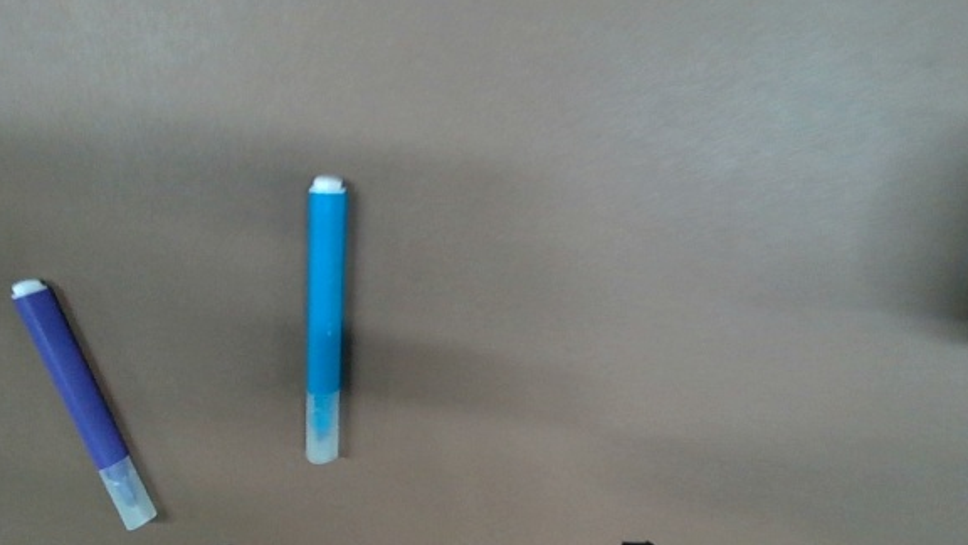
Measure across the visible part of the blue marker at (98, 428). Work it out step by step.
Physical size ≈ 13.3 cm
Endpoints: (25, 281), (145, 522)
Apparent size = sqrt((145 - 25)^2 + (522 - 281)^2) = 269 px
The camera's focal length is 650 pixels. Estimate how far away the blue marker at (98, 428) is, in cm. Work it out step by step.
Distance from the camera = focal length * physical size / apparent size = 650 * 13.3 / 269 = 32.1 cm
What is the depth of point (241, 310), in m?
0.31
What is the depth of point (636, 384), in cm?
29.9
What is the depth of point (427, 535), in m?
0.33
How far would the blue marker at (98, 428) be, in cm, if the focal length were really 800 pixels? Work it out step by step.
Distance from the camera = focal length * physical size / apparent size = 800 * 13.3 / 269 = 39.6 cm
